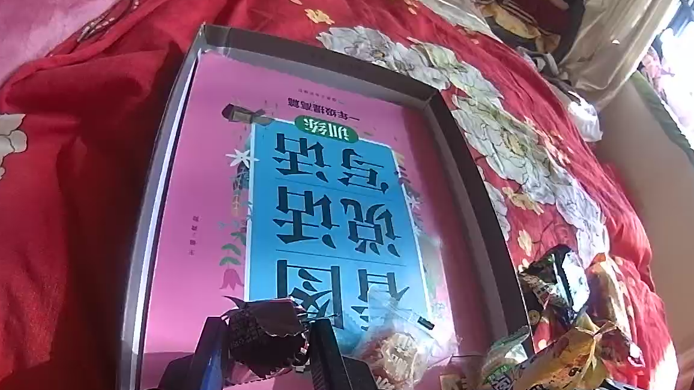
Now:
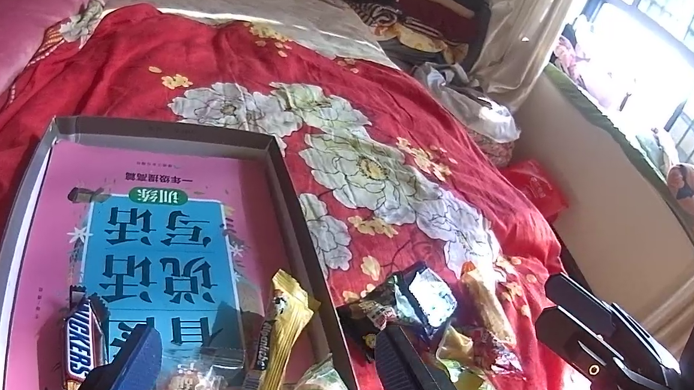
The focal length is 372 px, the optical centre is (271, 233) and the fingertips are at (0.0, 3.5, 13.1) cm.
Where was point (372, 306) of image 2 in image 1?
[536, 281]
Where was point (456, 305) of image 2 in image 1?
[588, 294]
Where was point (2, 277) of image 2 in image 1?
[151, 197]
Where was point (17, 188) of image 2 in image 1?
[167, 92]
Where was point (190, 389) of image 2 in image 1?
[410, 351]
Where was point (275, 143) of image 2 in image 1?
[439, 96]
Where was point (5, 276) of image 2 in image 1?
[153, 197]
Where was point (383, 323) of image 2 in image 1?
[546, 301]
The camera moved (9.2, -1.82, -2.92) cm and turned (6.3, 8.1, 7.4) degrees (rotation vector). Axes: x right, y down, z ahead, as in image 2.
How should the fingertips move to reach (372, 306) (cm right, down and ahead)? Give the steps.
In image 1: (536, 281)
Lens distortion: too large to triangulate
Depth ≈ 27.7 cm
Right of the camera ≈ 7.8 cm
Down from the camera ≈ 5.6 cm
From the fingertips = (right, down, depth) − fingertips = (7.8, 5.6, 27.7) − (0.0, 3.5, 13.1) = (7.8, 2.1, 14.6) cm
Would closing now pinch that exact spot? no
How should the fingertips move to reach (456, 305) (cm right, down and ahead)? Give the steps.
In image 1: (588, 294)
Lens distortion: too large to triangulate
Depth ≈ 32.0 cm
Right of the camera ≈ 17.7 cm
Down from the camera ≈ 6.9 cm
From the fingertips = (right, down, depth) − fingertips = (17.7, 6.9, 32.0) − (0.0, 3.5, 13.1) = (17.7, 3.4, 18.9) cm
Would closing now pinch that exact spot? no
